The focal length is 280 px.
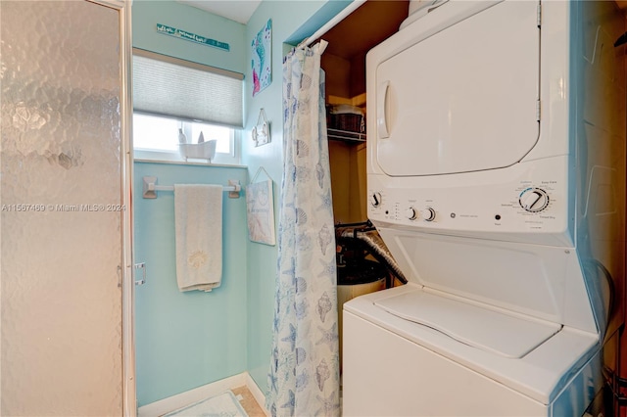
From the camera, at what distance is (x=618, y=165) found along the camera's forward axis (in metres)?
1.04

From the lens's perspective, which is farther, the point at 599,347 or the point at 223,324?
the point at 223,324

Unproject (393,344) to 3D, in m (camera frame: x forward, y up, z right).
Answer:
(1.00, -0.48, 0.28)

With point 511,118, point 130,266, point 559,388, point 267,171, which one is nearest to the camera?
point 559,388

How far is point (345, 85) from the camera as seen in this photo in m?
2.11

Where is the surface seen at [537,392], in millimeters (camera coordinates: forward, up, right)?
(663, -429, 523)

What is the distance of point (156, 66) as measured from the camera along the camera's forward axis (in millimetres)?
1910

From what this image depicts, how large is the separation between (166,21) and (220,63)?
406 millimetres

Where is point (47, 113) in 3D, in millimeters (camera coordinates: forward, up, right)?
(1148, 386, -1076)

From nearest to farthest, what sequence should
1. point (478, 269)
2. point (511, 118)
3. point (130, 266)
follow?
point (511, 118) → point (478, 269) → point (130, 266)

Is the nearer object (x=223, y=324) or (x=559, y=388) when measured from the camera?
(x=559, y=388)

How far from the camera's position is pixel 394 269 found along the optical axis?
162 centimetres

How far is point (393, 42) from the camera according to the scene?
1159 mm

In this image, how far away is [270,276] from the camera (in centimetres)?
188

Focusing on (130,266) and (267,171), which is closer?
(130,266)

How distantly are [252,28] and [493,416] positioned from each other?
96.6 inches

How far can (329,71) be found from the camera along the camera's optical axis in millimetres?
2027

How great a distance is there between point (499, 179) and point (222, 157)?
1938 millimetres

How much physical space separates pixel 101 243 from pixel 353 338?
46.0 inches

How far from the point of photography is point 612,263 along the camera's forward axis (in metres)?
1.02

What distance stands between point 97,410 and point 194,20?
2.34 meters

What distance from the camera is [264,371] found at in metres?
1.96

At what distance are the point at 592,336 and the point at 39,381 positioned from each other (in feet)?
6.62
